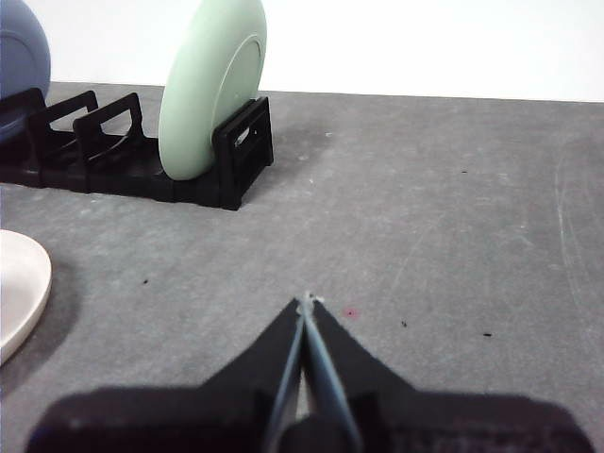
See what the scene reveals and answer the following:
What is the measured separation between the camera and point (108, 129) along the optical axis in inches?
23.91

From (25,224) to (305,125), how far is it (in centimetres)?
36.0

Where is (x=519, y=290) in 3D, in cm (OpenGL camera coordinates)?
(15.2, -4.7, -30.9)

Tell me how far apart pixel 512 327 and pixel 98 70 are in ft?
2.72

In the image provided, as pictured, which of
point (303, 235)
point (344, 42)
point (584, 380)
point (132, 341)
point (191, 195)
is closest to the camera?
point (584, 380)

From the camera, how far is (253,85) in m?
0.46

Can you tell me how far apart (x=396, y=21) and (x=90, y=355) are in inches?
24.21

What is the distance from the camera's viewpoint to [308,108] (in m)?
0.67

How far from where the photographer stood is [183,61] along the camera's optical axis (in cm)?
32.3

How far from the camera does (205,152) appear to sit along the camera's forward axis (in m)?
0.39

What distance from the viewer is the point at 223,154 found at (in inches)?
15.21

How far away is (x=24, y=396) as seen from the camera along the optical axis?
245 mm

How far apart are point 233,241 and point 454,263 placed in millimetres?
185

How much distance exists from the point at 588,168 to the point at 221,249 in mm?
402

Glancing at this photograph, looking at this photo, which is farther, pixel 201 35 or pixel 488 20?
pixel 488 20

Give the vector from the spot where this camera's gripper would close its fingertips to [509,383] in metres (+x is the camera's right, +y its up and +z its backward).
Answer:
(0.114, -0.065, -0.111)

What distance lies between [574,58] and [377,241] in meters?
0.50

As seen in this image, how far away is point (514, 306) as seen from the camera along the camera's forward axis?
0.969 ft

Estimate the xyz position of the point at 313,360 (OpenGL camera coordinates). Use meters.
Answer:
(0.001, -0.033, -0.104)

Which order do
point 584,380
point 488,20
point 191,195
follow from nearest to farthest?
point 584,380 → point 191,195 → point 488,20

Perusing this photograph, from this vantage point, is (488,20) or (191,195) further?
(488,20)

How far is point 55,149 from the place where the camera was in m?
0.49

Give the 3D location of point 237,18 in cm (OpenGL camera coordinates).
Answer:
(-5.9, 16.9, -35.0)

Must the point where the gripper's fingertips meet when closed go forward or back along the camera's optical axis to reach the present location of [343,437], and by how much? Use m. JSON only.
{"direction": "back", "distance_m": 0.056}

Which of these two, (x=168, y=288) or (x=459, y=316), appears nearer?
(x=459, y=316)

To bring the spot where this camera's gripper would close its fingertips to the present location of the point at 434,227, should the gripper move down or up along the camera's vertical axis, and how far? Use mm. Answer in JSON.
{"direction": "up", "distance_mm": 23}

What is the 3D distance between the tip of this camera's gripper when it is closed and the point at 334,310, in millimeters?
168
